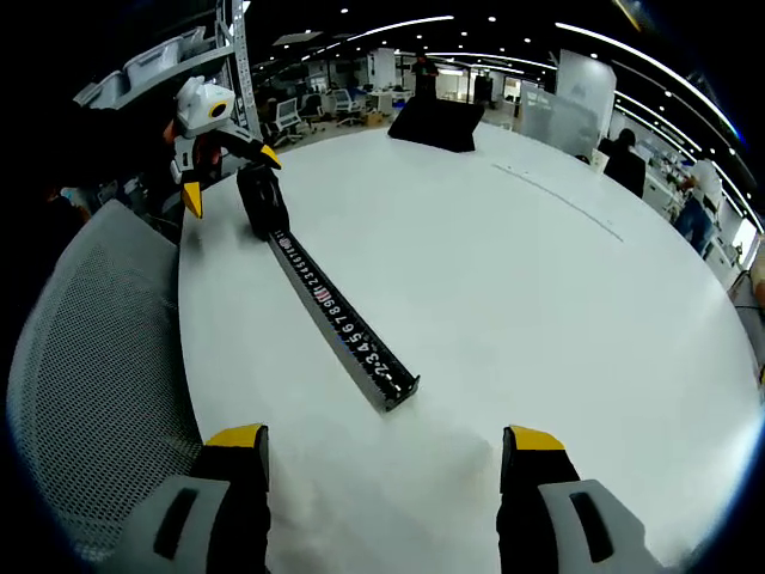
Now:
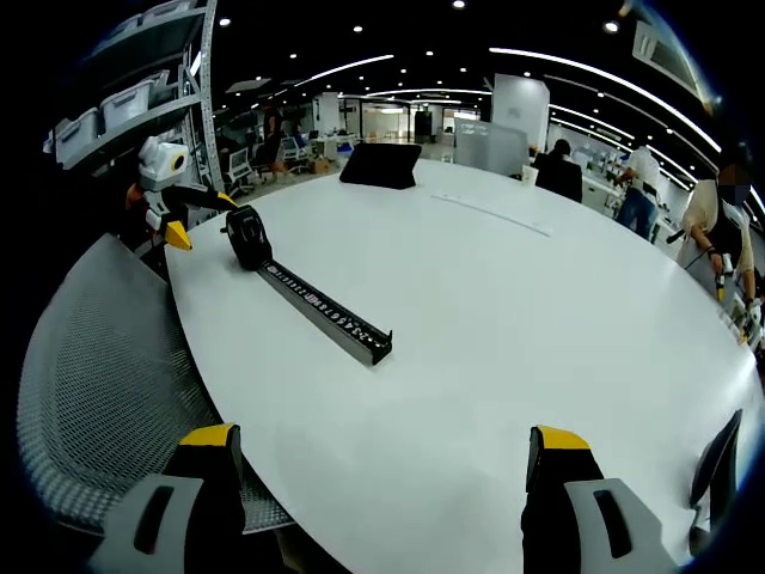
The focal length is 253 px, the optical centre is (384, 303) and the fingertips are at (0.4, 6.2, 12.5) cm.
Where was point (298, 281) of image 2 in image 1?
[310, 265]
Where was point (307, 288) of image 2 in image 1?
[320, 278]
